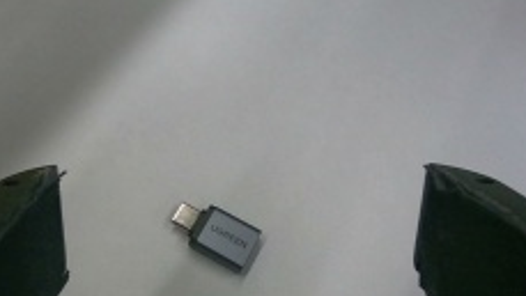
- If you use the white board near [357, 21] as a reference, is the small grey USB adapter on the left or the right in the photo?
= left
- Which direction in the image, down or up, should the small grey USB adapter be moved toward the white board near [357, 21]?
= up
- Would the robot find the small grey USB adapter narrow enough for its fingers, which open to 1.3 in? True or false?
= True
